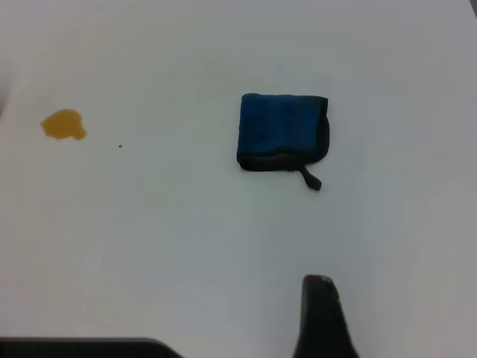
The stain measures 51 mm across.
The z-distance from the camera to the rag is 565 mm.
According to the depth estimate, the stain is 616 mm from the camera.
